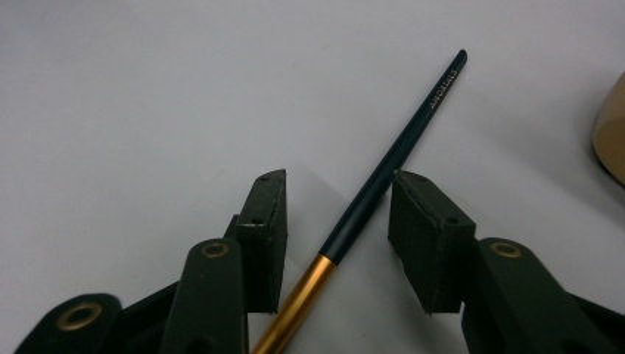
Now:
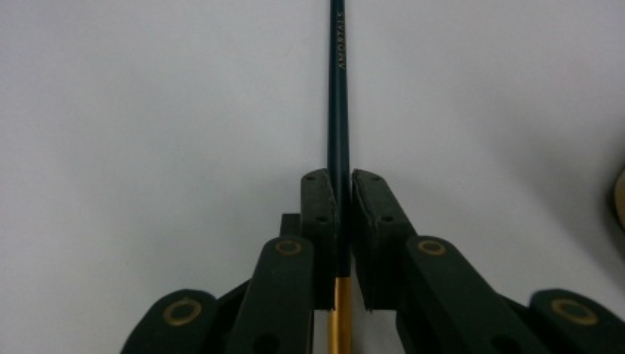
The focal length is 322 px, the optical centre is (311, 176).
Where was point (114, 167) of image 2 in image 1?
[118, 185]
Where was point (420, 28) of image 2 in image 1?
[389, 46]
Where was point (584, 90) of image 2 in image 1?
[538, 75]
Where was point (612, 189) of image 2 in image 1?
[592, 148]
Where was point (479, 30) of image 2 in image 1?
[438, 42]
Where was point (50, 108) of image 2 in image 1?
[57, 141]
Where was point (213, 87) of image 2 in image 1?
[213, 108]
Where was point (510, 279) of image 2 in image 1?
[528, 240]
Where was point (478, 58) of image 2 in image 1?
[442, 61]
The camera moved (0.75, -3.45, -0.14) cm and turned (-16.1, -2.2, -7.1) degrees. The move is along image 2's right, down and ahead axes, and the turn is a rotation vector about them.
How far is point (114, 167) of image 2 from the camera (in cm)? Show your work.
In image 1: (118, 185)
Lens distortion: small
With the camera's turn undone = (118, 185) rotated by (16.1, 2.2, 7.1) degrees = (133, 70)
Disparity in y = 70 − 167 = -97 px
Pixels from centre = 70 − 176 = -106 px
Depth = (focal length × move down − pixels from centre × move ahead) / disparity = (322 × (-3.45) − (-106) × (-0.14)) / (-97) = (-1110.9 − 14.84) / (-97) = -1125.74 / (-97) = 11.6 cm
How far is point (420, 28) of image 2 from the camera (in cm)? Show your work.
In image 1: (389, 46)
Lens distortion: small
With the camera's turn undone = (389, 46) rotated by (16.1, 2.2, 7.1) degrees = (442, -64)
Disparity in y = -64 − 28 = -92 px
Pixels from centre = -64 − 176 = -240 px
Depth = (focal length × move down − pixels from centre × move ahead) / disparity = (322 × (-3.45) − (-240) × (-0.14)) / (-92) = (-1110.9 − 33.6) / (-92) = -1144.5 / (-92) = 12.4 cm
